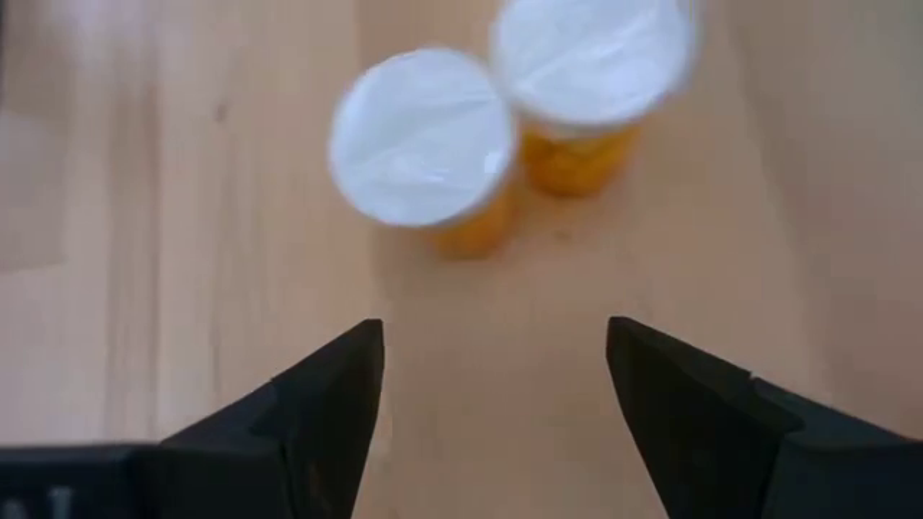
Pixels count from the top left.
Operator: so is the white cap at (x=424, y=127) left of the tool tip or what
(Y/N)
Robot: Y
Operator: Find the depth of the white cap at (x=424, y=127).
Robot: 4.2 inches
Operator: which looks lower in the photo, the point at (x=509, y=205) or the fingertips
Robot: The fingertips
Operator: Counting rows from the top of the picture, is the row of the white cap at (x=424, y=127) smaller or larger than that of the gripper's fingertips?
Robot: Smaller
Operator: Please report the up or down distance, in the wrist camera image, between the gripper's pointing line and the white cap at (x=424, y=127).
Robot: Up by 1.8 inches
